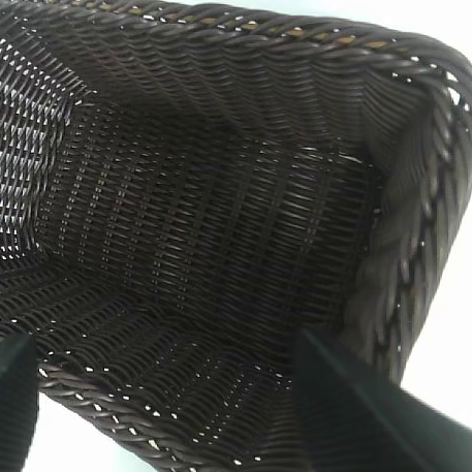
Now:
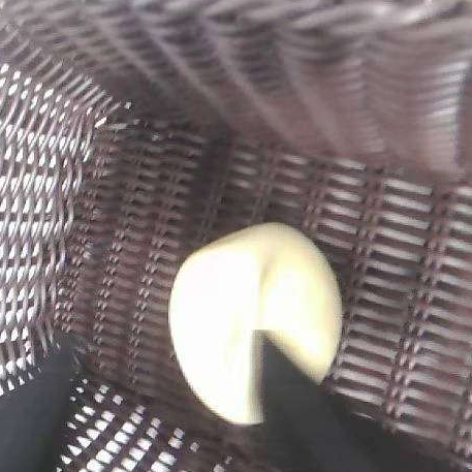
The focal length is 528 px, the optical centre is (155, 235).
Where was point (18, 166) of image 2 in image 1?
[23, 120]
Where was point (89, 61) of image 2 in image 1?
[70, 56]
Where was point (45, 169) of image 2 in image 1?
[40, 126]
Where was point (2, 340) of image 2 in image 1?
[1, 231]
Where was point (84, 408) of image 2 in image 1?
[48, 275]
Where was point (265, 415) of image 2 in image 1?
on the gripper
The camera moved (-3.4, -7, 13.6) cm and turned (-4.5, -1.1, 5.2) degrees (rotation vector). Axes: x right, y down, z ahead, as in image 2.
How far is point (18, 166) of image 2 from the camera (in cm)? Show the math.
Match in image 1: (23, 120)
Lens distortion: small
With the camera's turn undone = (23, 120) rotated by (4.5, 1.1, -5.2) degrees = (19, 89)
Disparity in y = 89 - 166 = -77 px
Pixels from centre = 89 - 235 = -146 px
Depth = (focal length * move down - pixels from centre * move ahead) / disparity = (528 * (-7) - (-146) * 13.6) / (-77) = (-3696 - (-1985.6)) / (-77) = -1710.4 / (-77) = 22.2 cm
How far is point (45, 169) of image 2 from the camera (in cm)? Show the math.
Match in image 1: (40, 126)
Lens distortion: small
With the camera's turn undone = (40, 126) rotated by (4.5, 1.1, -5.2) degrees = (37, 93)
Disparity in y = 93 - 169 = -76 px
Pixels from centre = 93 - 235 = -142 px
Depth = (focal length * move down - pixels from centre * move ahead) / disparity = (528 * (-7) - (-142) * 13.6) / (-76) = (-3696 - (-1931.2)) / (-76) = -1764.8 / (-76) = 23.2 cm
